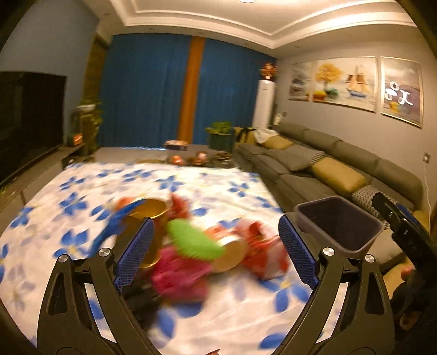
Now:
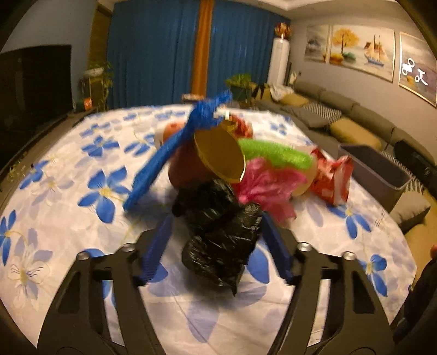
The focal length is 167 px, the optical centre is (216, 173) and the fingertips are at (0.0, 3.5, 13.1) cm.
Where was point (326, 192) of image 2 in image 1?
[256, 269]
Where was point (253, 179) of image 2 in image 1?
[165, 264]
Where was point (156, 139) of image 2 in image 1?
[110, 210]
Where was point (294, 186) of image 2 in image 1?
[197, 275]
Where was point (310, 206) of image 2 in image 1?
[237, 280]
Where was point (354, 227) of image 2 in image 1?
[285, 301]
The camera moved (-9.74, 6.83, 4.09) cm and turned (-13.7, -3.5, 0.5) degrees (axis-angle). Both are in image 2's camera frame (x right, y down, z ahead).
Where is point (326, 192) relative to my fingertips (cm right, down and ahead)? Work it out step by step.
In image 1: (256, 269)
Lens distortion: too large to triangulate
Depth by eye ≈ 23.5 cm
Right of the camera ≈ 18.6 cm
Down from the camera ≈ 3.2 cm
From the fingertips = (right, down, depth) − fingertips = (18.6, 3.2, 23.5) − (0.0, 3.5, 13.1) = (18.6, -0.3, 10.4) cm
Would the fingertips close on that exact spot? no
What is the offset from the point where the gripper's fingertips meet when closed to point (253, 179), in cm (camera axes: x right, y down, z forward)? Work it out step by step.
In image 1: (165, 264)
Lens distortion: too large to triangulate
Depth by eye ≈ 18.3 cm
Right of the camera = (x − centre x) × depth ÷ focal length = (253 − 216) × 18.3 ÷ 167 = 4.1 cm
Down from the camera = (y − centre y) × depth ÷ focal length = (179 − 173) × 18.3 ÷ 167 = 0.7 cm
From the fingertips = (right, down, depth) − fingertips = (4.1, 0.7, 18.3) − (0.0, 3.5, 13.1) = (4.1, -2.8, 5.2) cm
Would the fingertips close on that exact spot? no
